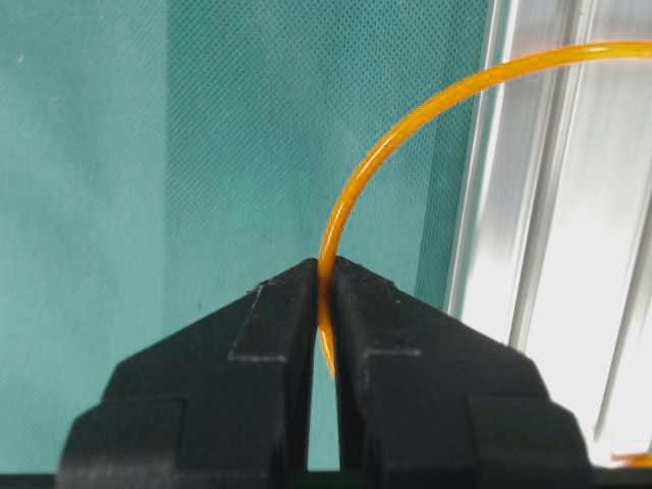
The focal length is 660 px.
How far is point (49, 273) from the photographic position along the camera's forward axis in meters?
0.22

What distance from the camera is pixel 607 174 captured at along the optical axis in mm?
178

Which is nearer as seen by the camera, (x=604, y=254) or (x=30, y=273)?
(x=604, y=254)

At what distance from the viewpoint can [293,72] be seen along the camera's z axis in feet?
0.64

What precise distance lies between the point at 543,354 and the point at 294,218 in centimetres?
8.8

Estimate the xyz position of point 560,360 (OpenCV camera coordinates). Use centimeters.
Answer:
(7.3, 3.2, 20.2)

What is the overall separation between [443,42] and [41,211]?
5.35 inches

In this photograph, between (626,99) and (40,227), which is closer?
(626,99)

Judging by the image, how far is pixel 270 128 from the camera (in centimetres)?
20.2

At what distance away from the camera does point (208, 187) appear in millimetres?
210

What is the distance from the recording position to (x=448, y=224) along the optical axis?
8.58 inches

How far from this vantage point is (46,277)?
0.22 meters

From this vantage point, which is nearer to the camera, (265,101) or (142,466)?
(142,466)

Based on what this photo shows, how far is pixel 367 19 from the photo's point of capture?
186 millimetres

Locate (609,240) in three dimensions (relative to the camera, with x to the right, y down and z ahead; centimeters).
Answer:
(8.1, -0.4, 18.6)

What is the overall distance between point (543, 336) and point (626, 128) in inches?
2.56
